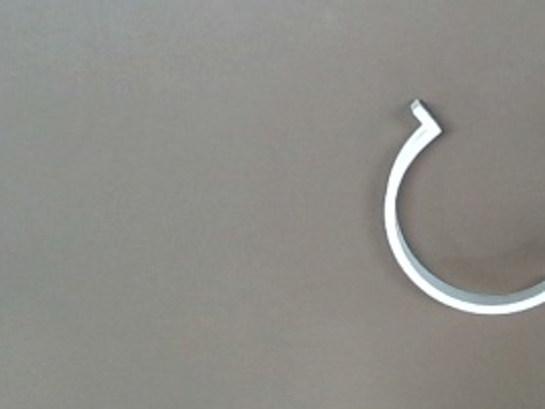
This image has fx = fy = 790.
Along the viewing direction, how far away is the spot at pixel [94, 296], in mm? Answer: About 673mm.
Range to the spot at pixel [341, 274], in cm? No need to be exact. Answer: 63cm, roughly.
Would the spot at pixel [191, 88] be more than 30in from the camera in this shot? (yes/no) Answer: no
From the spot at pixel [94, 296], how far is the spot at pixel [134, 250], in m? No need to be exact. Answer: They're about 0.05m apart.
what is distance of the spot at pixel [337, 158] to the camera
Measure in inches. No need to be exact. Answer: About 24in.
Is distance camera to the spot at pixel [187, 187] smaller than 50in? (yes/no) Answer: yes
